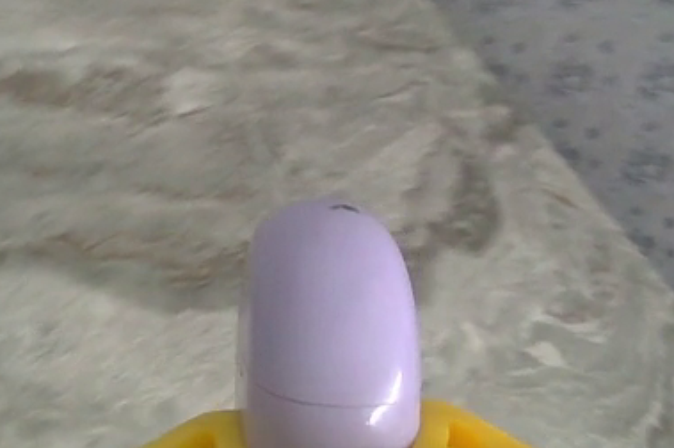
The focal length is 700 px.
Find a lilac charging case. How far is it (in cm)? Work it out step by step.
Pixel: (329, 317)
Edge pixels: (239, 389), (420, 389)
Span in pixels = 420 − 239 = 181 px
Real span ≈ 2.0 cm
Depth = focal length × real span / span in pixels = 700 × 2.0 / 181 = 7.7 cm
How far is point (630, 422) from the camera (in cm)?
48.5
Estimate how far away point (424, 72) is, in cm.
60.7
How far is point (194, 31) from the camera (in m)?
0.46
